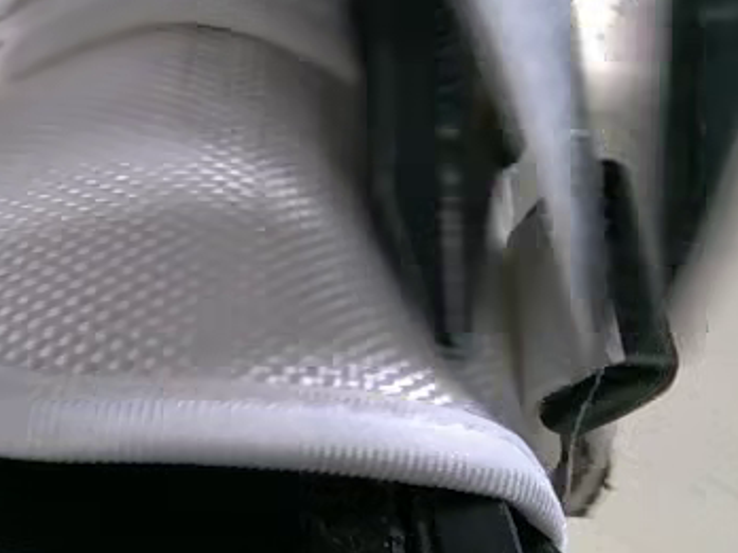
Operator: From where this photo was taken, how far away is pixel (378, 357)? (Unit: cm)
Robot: 7.4 cm.
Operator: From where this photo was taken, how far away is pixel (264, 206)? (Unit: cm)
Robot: 8.2 cm.
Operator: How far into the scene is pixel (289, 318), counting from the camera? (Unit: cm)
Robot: 7.4 cm.
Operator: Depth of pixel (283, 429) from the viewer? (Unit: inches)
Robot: 2.6 in.
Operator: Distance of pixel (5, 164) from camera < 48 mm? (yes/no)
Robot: No.
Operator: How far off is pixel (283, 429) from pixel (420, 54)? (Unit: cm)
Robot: 3.8 cm.
